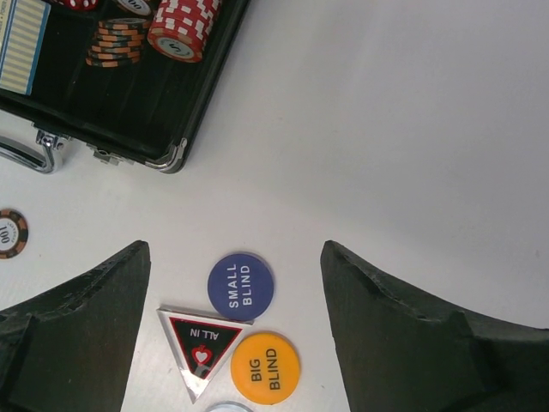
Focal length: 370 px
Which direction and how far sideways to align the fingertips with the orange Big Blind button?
Right 0.020 metres
